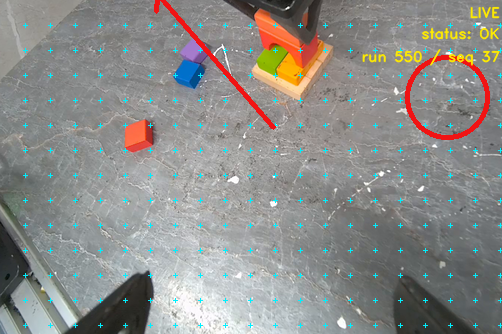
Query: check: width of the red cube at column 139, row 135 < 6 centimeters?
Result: Yes
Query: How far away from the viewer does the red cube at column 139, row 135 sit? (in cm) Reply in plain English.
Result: Depth: 31.1 centimeters.
